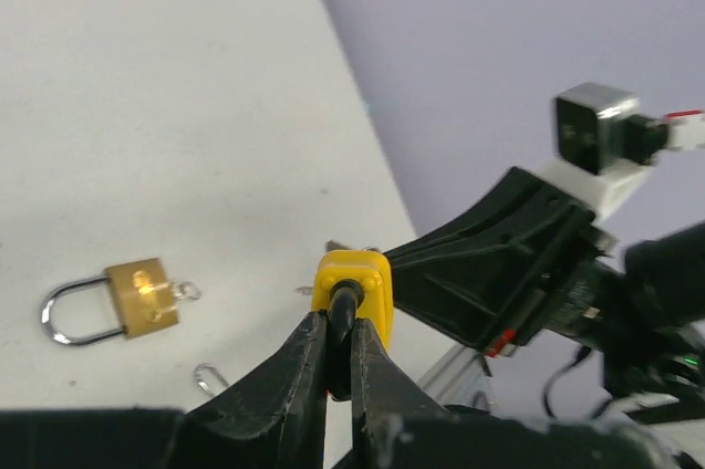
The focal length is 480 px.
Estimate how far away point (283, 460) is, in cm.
6.0
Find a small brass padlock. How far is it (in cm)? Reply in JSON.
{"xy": [146, 293], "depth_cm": 43.5}
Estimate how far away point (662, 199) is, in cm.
65.0
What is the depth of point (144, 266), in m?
0.443
